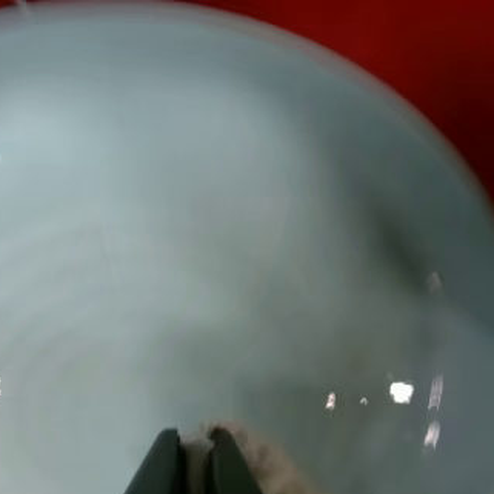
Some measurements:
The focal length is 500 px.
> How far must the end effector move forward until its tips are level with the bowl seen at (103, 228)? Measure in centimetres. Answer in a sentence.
Looking down the gripper's axis, the fingertips are behind the bowl seen at (103, 228) by 2.8 cm.
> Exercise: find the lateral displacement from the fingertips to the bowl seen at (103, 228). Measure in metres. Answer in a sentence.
To be in line with the bowl seen at (103, 228), the fingertips should slide 0.019 m to the left.
